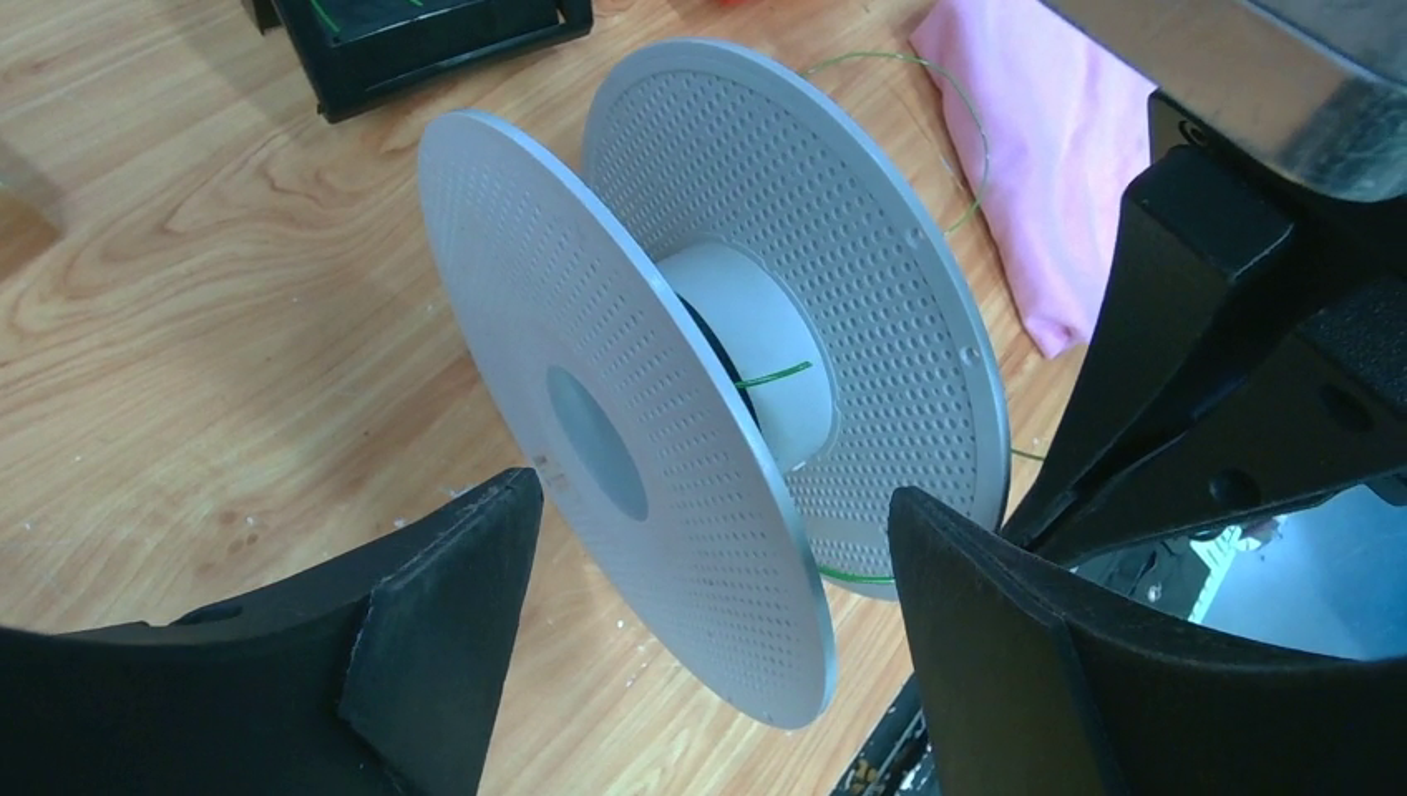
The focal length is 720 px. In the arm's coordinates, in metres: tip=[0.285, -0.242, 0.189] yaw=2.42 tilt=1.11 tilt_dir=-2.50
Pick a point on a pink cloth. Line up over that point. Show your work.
Pink cloth: pixel (1057, 95)
Spot straight below the gripper: (712, 494)
Gap right in the picture ≈ 0.282 m
Gap up in the picture ≈ 0.264 m
Picture right, in the arm's axes = (cos(yaw), sin(yaw)) = (cos(2.42), sin(2.42)) = (-0.751, 0.661)
Picture up, in the arm's axes = (-sin(yaw), cos(yaw)) = (-0.661, -0.751)
Move = gap right * picture right + gap up * picture up = 0.282 * (-0.751, 0.661) + 0.264 * (-0.661, -0.751) = (-0.386, -0.012) m
New position = tip + move = (0.285, -0.242) + (-0.386, -0.012) = (-0.101, -0.254) m
Length of the move = sqrt((-0.386)^2 + (-0.012)^2) = 0.386 m
Lined up before the move (within 0.02 m)? 0.386 >= 0.02, so no
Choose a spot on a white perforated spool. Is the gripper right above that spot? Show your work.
White perforated spool: pixel (730, 158)
Spot straight below the gripper: (712, 494)
Gap right in the picture ≈ 0.014 m
Gap up in the picture ≈ 0.093 m
Picture right, in the arm's axes = (cos(yaw), sin(yaw)) = (cos(2.42), sin(2.42)) = (-0.751, 0.661)
Picture up, in the arm's axes = (-sin(yaw), cos(yaw)) = (-0.661, -0.751)
Move = gap right * picture right + gap up * picture up = 0.014 * (-0.751, 0.661) + 0.093 * (-0.661, -0.751) = (-0.072, -0.061) m
New position = tip + move = (0.285, -0.242) + (-0.072, -0.061) = (0.213, -0.303) m
Length of the move = sqrt((-0.072)^2 + (-0.061)^2) = 0.094 m
Lined up (within 0.02 m)? 0.094 >= 0.02, so no
